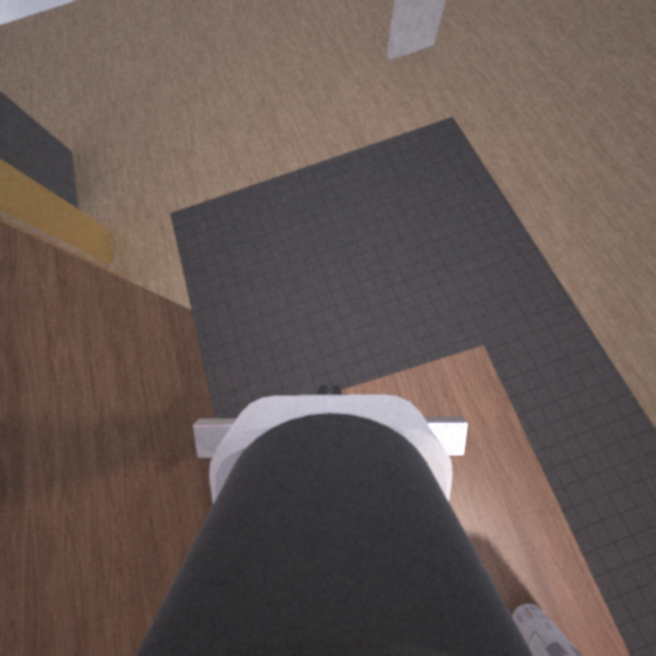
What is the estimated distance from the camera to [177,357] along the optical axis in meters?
0.748

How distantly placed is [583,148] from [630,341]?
1299mm

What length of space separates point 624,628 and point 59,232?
7.396ft

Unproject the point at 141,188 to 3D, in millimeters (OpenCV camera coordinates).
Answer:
(-1351, -1012, 1645)

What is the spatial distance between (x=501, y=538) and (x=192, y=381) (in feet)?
2.813

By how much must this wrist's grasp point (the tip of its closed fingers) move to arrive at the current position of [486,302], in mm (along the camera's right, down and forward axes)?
(286, -90, 253)

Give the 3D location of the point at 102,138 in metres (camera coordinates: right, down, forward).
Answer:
(-1.758, -1.474, 1.773)

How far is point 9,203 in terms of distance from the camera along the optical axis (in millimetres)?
1047

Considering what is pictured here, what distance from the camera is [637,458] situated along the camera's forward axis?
0.346 meters

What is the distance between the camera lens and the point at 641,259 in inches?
52.10

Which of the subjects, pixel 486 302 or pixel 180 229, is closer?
pixel 486 302

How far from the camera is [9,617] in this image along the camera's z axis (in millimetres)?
280

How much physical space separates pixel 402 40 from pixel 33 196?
8.482ft

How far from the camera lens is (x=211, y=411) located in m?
0.825

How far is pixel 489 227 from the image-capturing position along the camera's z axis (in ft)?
1.456

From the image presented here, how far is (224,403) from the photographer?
39.8 cm

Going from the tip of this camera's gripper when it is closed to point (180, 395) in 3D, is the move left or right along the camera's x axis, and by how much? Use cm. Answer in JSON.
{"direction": "left", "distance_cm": 45.5}

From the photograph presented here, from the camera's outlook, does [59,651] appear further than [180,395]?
No

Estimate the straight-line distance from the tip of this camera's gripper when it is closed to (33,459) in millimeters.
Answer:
512

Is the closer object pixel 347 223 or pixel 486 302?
pixel 486 302

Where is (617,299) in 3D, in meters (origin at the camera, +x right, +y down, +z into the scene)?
(1.633, -0.162, 1.281)

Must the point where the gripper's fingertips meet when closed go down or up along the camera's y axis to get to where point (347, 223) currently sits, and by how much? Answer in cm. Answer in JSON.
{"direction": "up", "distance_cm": 25.8}

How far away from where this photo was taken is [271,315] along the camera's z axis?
42.9 centimetres

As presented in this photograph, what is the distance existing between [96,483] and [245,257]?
0.498 m

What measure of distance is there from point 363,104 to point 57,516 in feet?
8.115
